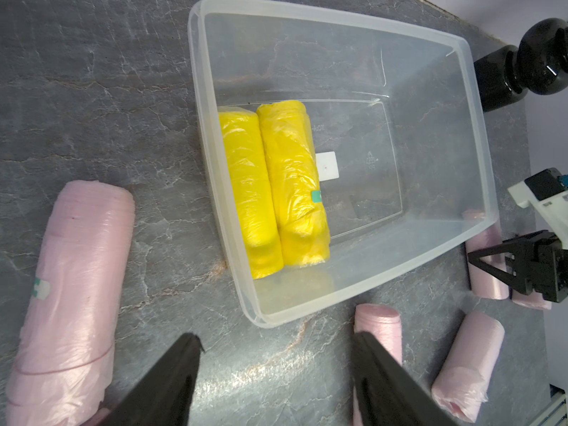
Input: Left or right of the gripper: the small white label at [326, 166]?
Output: Should be right.
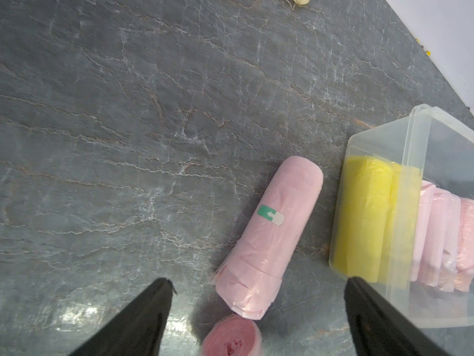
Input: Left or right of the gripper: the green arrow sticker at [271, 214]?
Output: Should be right.
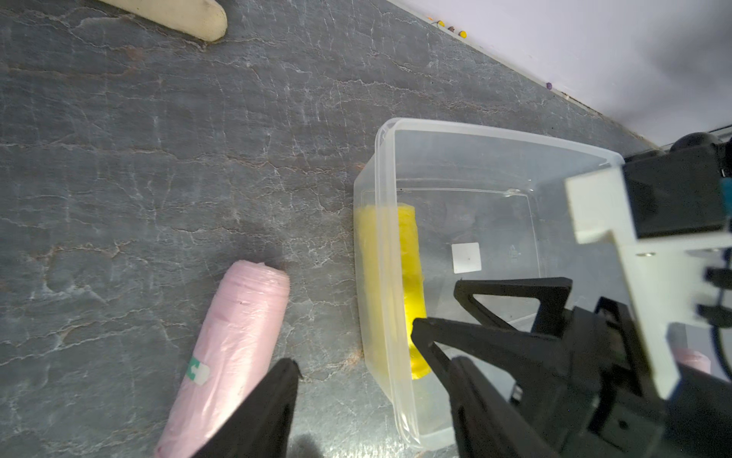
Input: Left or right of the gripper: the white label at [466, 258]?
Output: Should be right.
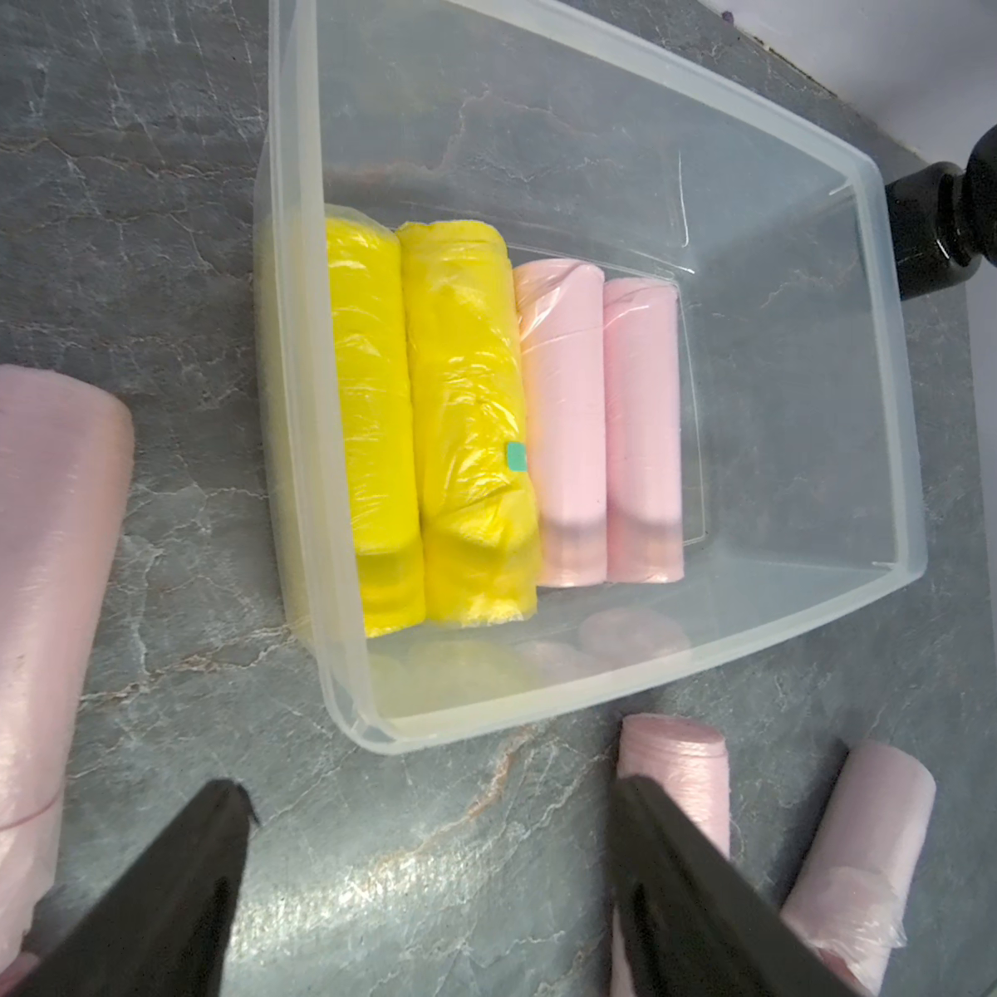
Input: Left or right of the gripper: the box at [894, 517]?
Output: Should be right.
